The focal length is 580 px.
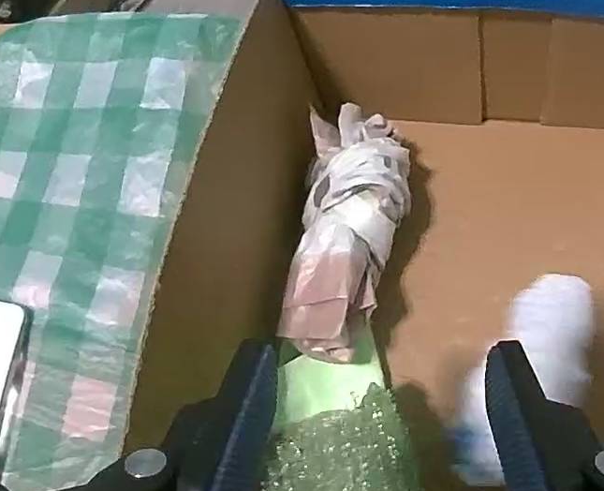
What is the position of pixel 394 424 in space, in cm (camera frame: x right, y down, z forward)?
(3.7, 7.4, 22.7)

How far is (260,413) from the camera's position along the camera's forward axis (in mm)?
103

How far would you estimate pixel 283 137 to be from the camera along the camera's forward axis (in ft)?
0.898

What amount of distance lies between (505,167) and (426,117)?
0.171 feet

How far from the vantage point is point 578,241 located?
0.264 metres

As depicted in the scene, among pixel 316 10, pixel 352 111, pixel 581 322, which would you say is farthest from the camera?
pixel 352 111

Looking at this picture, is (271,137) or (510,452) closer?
(510,452)

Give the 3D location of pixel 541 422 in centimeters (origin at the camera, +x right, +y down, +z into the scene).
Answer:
(3.9, 3.0, 8.6)

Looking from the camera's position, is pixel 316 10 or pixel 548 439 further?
pixel 316 10

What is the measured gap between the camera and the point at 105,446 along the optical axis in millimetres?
287

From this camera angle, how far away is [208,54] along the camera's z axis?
0.353 meters

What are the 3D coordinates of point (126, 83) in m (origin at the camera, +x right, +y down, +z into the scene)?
(-0.120, -0.106, 0.365)

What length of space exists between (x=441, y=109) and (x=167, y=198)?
167 millimetres

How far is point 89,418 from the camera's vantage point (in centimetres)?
29.6

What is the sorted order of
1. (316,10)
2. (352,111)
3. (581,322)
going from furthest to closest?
(352,111) > (316,10) > (581,322)

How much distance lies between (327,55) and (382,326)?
0.453 ft

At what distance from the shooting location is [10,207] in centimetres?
35.9

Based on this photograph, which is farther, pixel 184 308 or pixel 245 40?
pixel 245 40

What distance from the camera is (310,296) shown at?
0.239 m

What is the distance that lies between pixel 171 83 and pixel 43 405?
0.213 m

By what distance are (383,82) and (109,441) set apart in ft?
0.796

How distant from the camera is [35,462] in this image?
0.939 feet

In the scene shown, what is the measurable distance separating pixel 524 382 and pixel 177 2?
969mm
